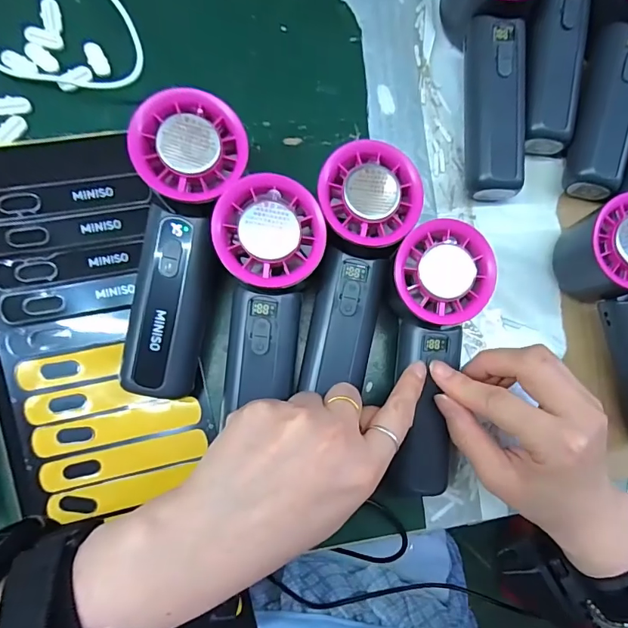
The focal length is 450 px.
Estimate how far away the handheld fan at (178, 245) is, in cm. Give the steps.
Edge pixels: (188, 88), (180, 397)
True size: about 17.2 cm
Size in the image = sqrt((188 - 180)^2 + (397 - 88)^2) = 309 px
Distance from the camera = focal length * true size / size in the image = 450 * 17.2 / 309 = 25.0 cm
